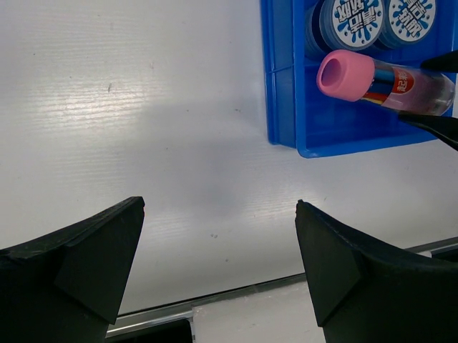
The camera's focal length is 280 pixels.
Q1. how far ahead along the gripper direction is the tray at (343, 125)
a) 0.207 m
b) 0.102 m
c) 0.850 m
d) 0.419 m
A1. a)

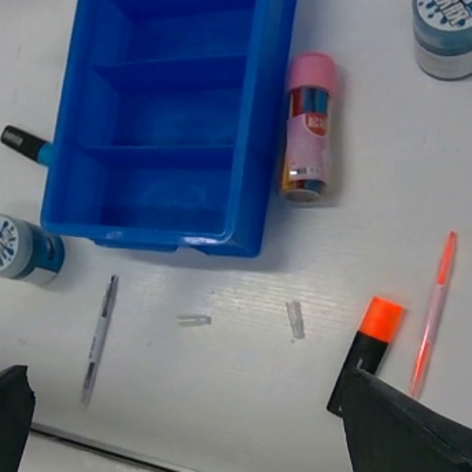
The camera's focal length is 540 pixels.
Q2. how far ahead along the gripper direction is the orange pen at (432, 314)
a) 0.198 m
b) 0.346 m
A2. a)

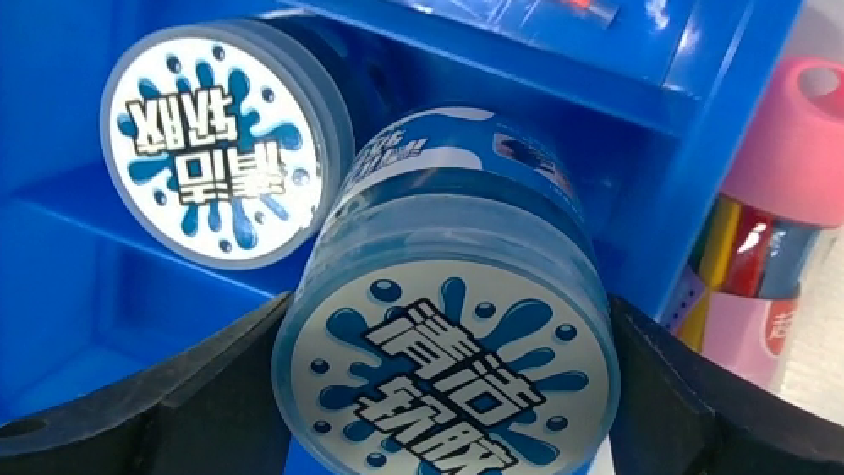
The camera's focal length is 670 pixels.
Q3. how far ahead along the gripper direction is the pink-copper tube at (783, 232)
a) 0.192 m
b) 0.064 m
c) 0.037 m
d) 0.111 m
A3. c)

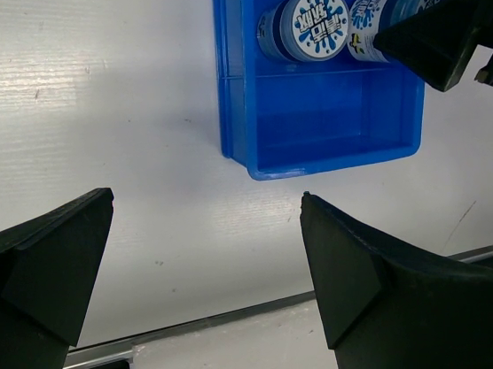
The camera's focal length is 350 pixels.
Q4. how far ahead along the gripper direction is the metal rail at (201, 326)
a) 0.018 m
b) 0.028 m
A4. b)

